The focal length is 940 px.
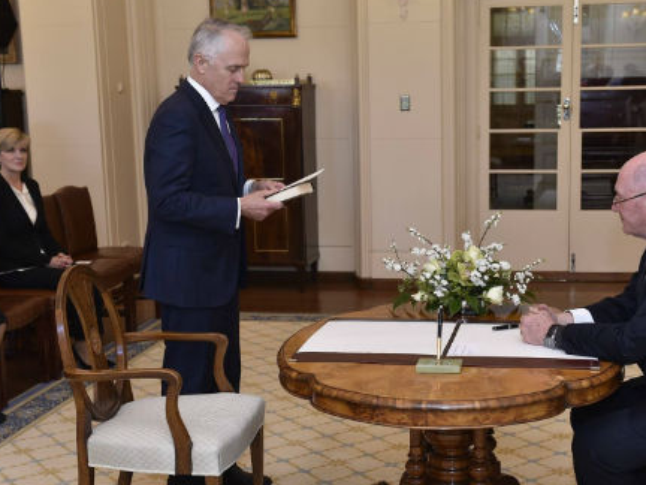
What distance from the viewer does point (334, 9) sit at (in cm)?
825

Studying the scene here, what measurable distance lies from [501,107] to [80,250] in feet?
12.5

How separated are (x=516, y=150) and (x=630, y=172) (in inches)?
213

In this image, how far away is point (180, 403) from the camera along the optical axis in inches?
133

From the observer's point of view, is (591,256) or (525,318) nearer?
(525,318)

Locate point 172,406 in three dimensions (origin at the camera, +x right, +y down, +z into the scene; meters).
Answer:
(-0.48, 0.52, 3.01)

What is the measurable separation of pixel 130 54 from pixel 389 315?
17.9 ft

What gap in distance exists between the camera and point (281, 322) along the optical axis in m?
6.98

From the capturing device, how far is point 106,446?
10.2 ft

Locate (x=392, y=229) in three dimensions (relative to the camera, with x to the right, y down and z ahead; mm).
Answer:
(604, -111, 8110)

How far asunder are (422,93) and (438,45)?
42 cm

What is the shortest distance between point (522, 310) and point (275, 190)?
107 centimetres

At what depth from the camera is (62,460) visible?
4383 mm

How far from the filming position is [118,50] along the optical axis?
8184 mm

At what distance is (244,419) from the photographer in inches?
129

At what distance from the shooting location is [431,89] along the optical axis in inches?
307

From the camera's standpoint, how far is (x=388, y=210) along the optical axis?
8082 millimetres

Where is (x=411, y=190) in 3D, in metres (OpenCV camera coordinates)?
(0.76, -0.44, 8.00)

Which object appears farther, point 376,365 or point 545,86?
point 545,86

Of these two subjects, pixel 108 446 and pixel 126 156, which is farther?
pixel 126 156

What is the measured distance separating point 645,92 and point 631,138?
0.41 m
